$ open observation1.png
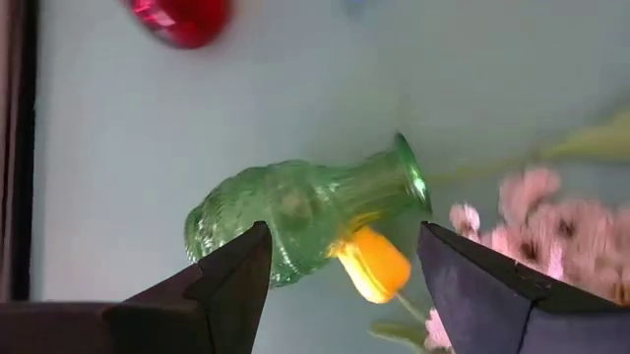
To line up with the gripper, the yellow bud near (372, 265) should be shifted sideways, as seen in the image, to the left.
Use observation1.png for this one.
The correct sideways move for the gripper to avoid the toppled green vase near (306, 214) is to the right.
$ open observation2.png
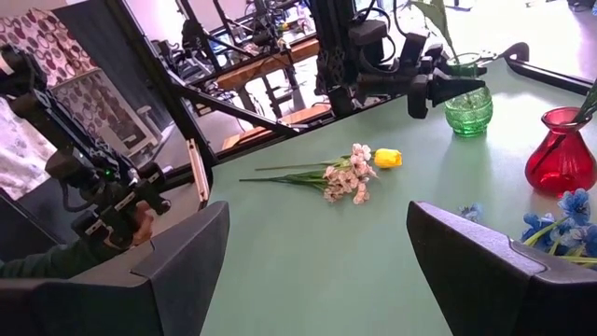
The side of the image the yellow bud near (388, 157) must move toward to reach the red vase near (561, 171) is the right.
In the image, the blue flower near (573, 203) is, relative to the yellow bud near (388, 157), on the right.
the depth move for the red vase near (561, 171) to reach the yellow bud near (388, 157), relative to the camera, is farther
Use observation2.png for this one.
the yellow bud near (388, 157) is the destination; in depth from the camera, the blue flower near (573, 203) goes farther
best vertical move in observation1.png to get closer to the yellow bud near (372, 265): down
